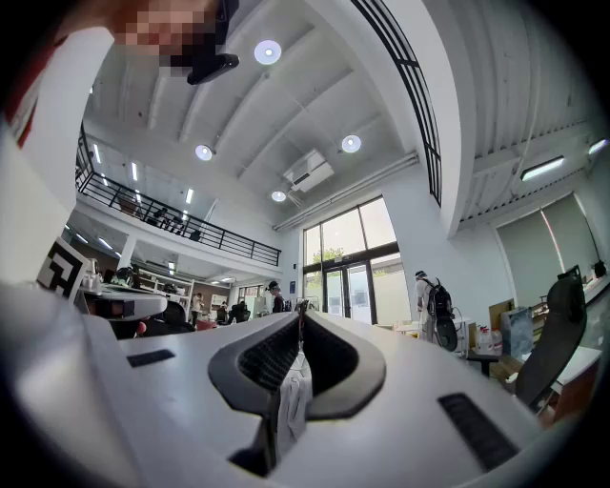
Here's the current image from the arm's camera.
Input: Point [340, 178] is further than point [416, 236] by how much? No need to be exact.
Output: About 7 feet
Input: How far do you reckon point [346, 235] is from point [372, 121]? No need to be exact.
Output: About 13 feet
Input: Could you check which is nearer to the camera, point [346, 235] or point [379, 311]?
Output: Point [379, 311]
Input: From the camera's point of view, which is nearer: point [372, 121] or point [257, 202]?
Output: Point [372, 121]
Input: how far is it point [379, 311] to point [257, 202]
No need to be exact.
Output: About 21 feet
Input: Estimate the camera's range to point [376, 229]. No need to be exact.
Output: About 14 feet
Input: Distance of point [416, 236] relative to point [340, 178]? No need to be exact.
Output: About 11 feet
